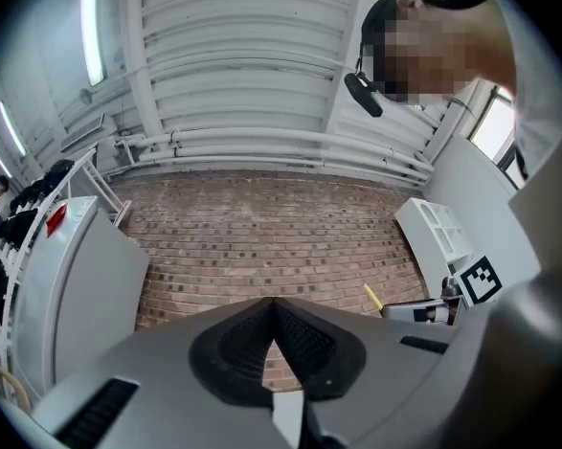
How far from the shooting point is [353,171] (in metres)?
1.672

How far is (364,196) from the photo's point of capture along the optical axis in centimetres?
150.6

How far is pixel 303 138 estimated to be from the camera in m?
1.235

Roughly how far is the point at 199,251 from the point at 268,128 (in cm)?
117.8

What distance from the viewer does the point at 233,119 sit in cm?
135.3

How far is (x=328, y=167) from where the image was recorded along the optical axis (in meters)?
1.535

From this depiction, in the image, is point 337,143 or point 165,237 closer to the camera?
point 165,237

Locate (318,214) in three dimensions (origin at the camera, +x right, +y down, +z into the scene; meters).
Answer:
(0.327, -0.084, 1.242)

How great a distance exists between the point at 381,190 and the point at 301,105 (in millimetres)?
1429

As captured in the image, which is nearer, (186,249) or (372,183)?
(186,249)

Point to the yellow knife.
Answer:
(372, 297)

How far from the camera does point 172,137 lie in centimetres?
104.4

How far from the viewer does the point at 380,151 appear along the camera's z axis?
1.365m

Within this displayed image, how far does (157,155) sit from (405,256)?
264.3cm

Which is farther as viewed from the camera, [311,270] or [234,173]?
[234,173]

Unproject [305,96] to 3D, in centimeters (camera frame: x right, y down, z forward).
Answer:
(27.1, -136.7, 123.0)

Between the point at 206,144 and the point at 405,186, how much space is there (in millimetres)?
2873

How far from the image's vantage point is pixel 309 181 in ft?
4.986
